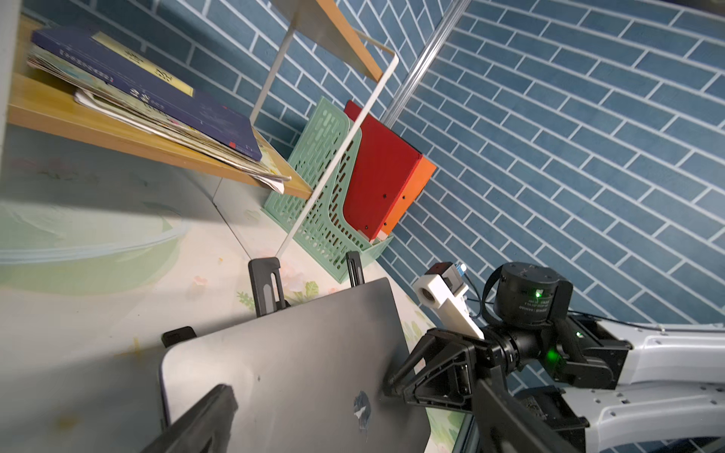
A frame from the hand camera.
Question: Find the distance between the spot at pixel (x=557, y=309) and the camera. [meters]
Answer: Close to 0.288 meters.

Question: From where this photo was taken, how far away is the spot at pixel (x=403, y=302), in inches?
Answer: Maybe 27.0 inches.

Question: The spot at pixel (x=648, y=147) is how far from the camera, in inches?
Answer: Around 21.0 inches.

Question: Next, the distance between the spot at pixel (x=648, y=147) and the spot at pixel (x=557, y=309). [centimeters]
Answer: I'd say 52.6 centimeters.

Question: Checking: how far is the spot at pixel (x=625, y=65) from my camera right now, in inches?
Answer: Somewhere near 22.0 inches.

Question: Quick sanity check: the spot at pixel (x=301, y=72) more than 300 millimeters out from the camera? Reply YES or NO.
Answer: YES

